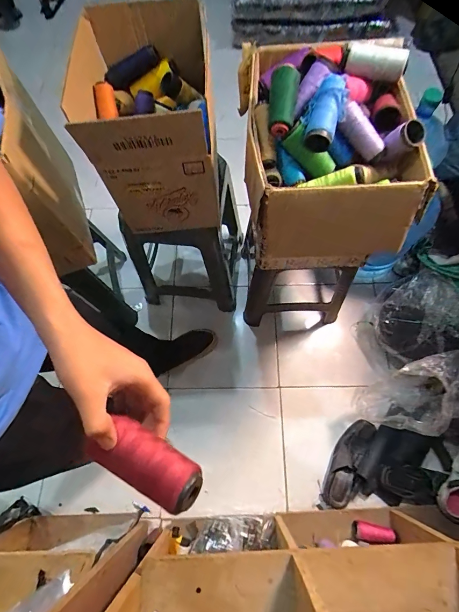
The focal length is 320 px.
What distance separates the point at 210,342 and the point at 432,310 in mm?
738

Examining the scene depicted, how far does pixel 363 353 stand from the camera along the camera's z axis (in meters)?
1.164

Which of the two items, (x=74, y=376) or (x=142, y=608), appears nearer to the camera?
(x=74, y=376)

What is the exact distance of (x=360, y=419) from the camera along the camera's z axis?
1045mm

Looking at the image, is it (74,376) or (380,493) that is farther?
(380,493)

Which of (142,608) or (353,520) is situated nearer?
(142,608)

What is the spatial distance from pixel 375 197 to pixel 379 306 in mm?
648

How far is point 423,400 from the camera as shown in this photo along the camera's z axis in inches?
39.50

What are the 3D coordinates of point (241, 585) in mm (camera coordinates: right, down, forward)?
(24, 580, 654)

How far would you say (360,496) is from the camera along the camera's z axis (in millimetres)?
1013

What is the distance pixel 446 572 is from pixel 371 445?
1.255 feet

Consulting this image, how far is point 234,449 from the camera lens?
3.663 feet

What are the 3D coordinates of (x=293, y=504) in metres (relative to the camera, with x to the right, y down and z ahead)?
(0.205, 0.639, 1.013)

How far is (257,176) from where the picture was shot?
550 mm

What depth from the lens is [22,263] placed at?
28.3cm

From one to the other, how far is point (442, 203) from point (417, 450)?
0.806 metres

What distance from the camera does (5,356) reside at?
38.0cm

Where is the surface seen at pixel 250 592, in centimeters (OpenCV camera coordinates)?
(4.4, 58.9, 64.9)

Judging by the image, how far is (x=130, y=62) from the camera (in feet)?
2.163

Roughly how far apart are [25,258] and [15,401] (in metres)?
0.299

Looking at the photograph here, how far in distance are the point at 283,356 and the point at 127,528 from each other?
0.742m

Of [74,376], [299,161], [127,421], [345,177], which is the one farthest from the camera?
[299,161]

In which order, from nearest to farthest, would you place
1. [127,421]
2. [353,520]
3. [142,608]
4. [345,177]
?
[127,421] → [345,177] → [142,608] → [353,520]
